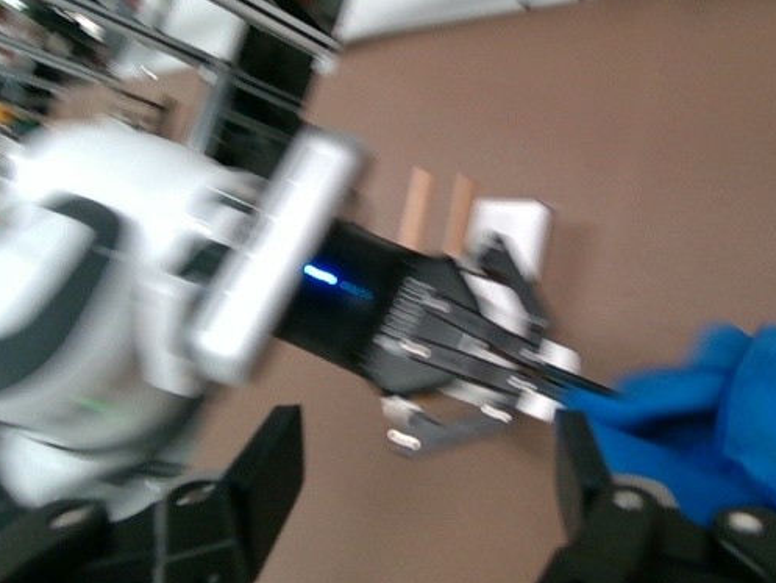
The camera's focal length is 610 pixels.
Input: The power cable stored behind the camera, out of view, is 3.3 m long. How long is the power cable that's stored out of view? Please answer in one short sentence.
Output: The power cable is 3.3 m long.
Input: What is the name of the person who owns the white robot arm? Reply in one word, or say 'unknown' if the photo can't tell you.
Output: Unknown
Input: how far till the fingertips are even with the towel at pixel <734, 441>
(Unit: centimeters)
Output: 3.4 cm
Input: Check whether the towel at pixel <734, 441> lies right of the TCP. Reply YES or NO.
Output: YES
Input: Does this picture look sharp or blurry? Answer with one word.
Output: Blurry
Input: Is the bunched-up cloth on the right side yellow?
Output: No, it's blue.
